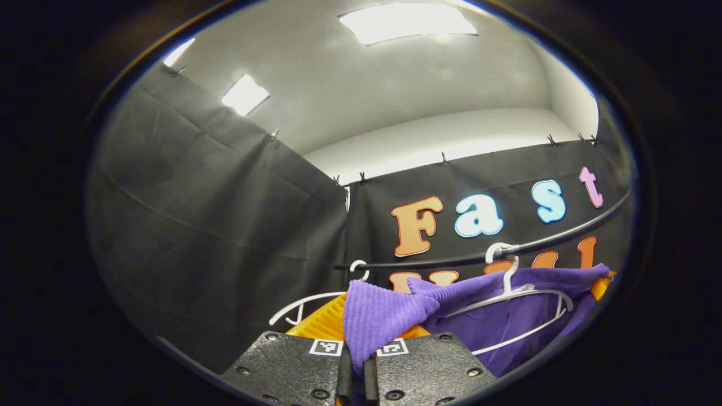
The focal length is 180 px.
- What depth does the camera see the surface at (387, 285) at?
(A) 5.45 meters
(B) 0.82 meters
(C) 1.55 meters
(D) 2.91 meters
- (B) 0.82 meters
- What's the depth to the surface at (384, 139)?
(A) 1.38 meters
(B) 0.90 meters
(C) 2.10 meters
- (C) 2.10 meters
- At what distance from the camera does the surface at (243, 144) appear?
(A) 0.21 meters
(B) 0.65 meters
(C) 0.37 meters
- (B) 0.65 meters
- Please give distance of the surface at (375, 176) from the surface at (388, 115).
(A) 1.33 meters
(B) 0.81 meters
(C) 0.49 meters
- (A) 1.33 meters
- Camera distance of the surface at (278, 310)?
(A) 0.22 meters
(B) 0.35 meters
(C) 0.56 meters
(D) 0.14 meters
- (C) 0.56 meters
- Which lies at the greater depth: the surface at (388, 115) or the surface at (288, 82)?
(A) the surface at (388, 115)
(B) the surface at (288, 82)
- (A) the surface at (388, 115)
